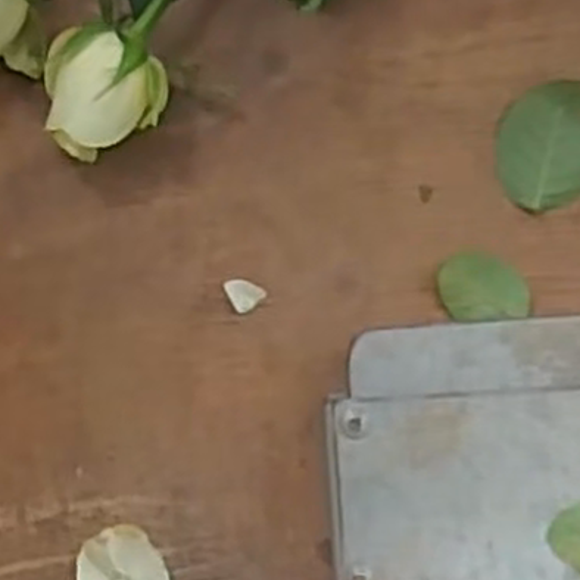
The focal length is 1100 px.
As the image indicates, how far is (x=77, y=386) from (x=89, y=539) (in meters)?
0.057

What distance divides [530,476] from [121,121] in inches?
7.43

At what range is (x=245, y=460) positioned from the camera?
0.419 m

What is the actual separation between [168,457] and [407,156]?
0.475ft

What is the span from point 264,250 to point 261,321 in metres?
0.027

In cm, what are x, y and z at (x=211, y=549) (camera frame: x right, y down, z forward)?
(-3.0, 9.6, 41.6)

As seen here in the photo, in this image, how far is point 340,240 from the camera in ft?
1.372

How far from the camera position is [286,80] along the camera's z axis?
1.369 ft

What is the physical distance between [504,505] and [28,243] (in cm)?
19.8

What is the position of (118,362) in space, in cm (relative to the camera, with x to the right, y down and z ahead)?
(-6.5, 2.8, 41.6)

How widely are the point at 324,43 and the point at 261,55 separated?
0.024m

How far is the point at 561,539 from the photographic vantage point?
0.397m

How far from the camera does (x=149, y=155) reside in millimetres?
415

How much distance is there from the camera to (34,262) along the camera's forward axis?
41.6 cm

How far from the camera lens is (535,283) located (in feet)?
1.375

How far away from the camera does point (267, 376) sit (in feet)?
1.378

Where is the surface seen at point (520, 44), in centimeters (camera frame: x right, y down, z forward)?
(8.7, -9.3, 42.2)

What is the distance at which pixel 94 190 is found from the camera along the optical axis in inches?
16.25
